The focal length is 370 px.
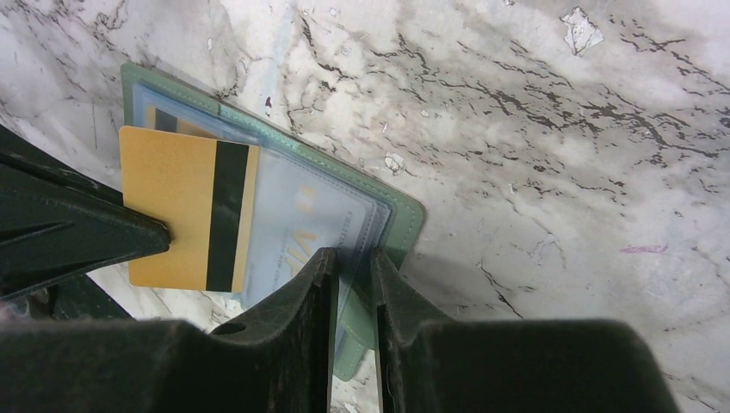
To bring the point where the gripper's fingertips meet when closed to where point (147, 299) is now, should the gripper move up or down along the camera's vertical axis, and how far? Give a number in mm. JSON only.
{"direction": "down", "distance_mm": 45}

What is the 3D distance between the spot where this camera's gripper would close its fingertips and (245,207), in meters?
0.057

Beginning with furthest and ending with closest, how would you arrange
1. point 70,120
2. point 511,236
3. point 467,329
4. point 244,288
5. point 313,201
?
1. point 70,120
2. point 244,288
3. point 313,201
4. point 511,236
5. point 467,329

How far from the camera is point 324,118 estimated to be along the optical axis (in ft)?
0.481

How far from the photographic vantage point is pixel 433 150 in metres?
0.130

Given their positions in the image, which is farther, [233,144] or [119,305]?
[119,305]

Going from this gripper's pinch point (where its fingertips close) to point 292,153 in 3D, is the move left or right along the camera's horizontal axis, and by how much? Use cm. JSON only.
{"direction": "left", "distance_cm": 2.6}

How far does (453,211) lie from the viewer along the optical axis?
0.134 meters

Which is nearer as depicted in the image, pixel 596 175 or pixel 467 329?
pixel 467 329

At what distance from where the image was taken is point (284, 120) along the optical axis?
156 millimetres

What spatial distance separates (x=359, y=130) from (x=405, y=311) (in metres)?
0.080

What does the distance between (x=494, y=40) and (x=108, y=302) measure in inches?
12.88

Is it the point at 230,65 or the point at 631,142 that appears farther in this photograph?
the point at 230,65

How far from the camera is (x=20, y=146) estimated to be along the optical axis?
14.5 centimetres

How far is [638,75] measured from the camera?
9.8 centimetres

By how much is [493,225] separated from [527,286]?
25 millimetres

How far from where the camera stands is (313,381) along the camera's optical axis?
8.4 centimetres

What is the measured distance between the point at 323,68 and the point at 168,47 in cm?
8.8

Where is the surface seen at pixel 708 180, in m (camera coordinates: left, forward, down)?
(-0.090, 0.098, -0.008)

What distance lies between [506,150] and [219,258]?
0.454 ft

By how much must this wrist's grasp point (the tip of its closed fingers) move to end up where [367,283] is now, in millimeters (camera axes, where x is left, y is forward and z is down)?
(-5, 8, 13)

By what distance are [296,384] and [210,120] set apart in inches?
5.55

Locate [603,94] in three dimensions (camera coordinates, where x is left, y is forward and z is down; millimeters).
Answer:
(-66, 102, -32)

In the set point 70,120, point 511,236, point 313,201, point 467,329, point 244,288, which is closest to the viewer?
point 467,329

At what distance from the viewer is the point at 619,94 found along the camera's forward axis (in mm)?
101

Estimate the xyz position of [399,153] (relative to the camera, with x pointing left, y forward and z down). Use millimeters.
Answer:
(-12, 136, -20)

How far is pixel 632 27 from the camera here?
9.5cm
